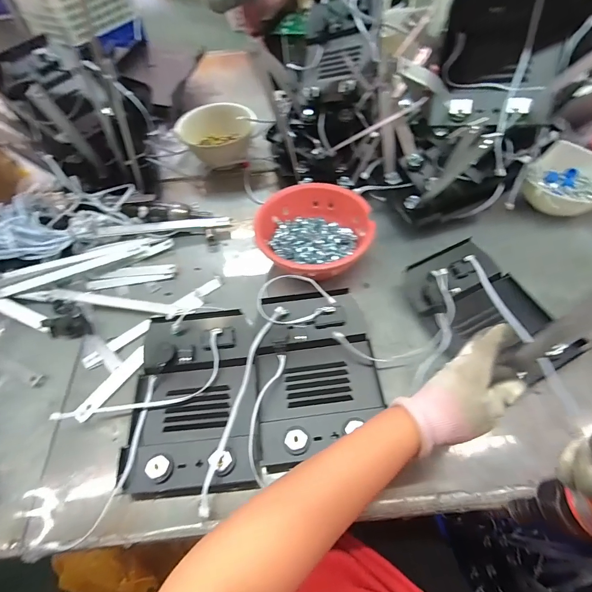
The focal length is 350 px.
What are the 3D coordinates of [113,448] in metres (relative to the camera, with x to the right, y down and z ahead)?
(-0.223, 0.187, 0.423)

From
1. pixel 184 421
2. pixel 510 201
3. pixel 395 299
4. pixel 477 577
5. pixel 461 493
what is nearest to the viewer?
pixel 461 493

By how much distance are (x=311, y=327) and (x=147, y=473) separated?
25.4 cm

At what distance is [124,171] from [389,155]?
472mm

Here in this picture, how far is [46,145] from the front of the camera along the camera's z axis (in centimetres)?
58.5

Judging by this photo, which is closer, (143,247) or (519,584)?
(143,247)

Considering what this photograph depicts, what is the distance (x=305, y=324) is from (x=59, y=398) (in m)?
0.334

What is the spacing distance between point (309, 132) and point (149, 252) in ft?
1.196

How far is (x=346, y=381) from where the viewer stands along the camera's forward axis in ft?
1.456

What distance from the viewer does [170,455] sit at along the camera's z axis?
15.70 inches

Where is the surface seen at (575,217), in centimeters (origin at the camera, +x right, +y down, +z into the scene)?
(46.5, -13.1, 57.6)

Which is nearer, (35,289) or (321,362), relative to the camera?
(321,362)

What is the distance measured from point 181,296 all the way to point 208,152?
12.93 inches

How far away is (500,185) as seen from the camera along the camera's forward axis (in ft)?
1.809

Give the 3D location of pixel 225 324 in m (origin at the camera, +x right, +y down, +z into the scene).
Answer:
(-0.094, 0.038, 0.465)

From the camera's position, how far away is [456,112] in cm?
49.4

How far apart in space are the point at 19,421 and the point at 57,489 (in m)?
0.104

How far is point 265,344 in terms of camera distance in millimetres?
456

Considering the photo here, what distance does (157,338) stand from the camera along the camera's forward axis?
45.7cm

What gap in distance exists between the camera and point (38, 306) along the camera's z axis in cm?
51.9

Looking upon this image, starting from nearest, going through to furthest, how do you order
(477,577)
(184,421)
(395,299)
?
(184,421) < (395,299) < (477,577)

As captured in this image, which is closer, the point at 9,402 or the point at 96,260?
the point at 9,402

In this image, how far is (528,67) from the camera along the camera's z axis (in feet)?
1.551
